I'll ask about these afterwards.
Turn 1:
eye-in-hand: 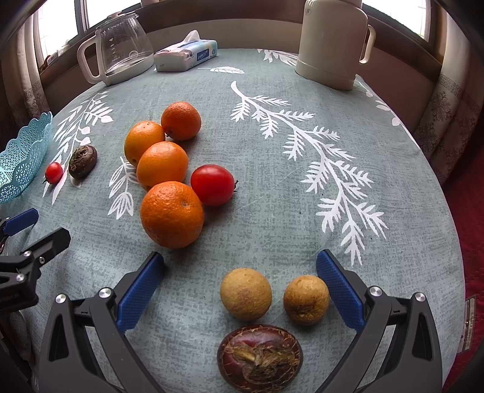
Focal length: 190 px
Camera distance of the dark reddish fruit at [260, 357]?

2.2 inches

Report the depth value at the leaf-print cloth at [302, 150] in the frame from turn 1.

6.3 inches

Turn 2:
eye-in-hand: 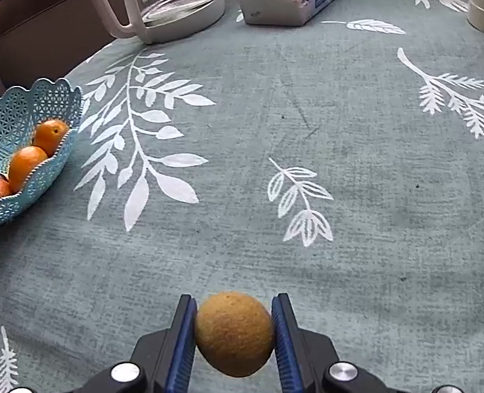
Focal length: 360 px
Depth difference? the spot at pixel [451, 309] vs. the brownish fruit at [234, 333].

1.5 inches

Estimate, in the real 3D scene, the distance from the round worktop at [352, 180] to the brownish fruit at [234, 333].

5.5 inches

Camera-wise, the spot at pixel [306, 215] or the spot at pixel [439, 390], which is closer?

the spot at pixel [439, 390]

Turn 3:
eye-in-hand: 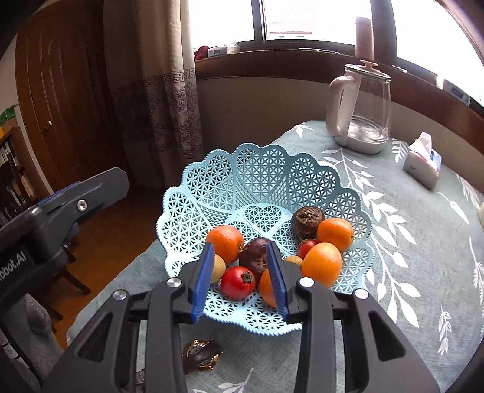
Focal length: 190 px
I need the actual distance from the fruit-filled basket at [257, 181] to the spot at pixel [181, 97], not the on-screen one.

28.1 inches

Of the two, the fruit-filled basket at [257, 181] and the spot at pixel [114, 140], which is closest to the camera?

the fruit-filled basket at [257, 181]

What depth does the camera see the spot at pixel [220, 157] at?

8.9 inches

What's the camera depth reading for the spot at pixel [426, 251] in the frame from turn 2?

6.5 inches

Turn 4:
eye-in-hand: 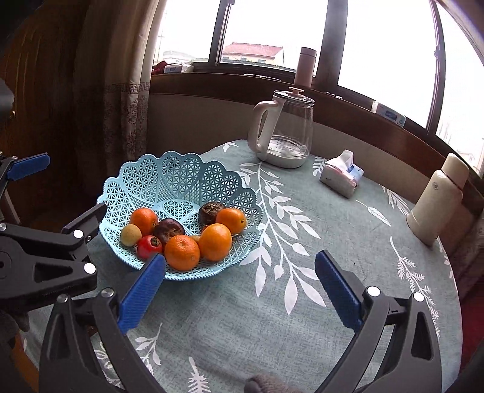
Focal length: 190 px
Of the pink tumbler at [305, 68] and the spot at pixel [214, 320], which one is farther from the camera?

the pink tumbler at [305, 68]

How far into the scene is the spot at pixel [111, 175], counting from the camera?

37.5 inches

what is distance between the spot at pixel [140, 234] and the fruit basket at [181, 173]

5.6 inches

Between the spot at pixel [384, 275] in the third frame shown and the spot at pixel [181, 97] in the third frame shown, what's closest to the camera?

the spot at pixel [384, 275] in the third frame shown

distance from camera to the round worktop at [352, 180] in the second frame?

8.3 inches

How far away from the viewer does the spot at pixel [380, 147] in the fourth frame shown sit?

20.0 inches

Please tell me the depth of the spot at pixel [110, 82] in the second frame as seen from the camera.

16.3 inches

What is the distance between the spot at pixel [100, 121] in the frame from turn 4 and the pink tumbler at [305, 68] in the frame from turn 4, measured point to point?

47.7 inches

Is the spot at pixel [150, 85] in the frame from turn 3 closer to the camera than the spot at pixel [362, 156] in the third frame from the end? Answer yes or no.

no

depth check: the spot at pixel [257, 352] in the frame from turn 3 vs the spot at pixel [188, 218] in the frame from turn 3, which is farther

the spot at pixel [188, 218] in the frame from turn 3

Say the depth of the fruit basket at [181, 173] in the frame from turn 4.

11.8 inches

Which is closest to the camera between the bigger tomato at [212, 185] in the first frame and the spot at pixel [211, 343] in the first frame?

the spot at pixel [211, 343] in the first frame

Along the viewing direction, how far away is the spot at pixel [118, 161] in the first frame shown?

6.2 inches

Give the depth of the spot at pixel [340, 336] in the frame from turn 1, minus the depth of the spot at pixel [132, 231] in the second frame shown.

-5.9 inches

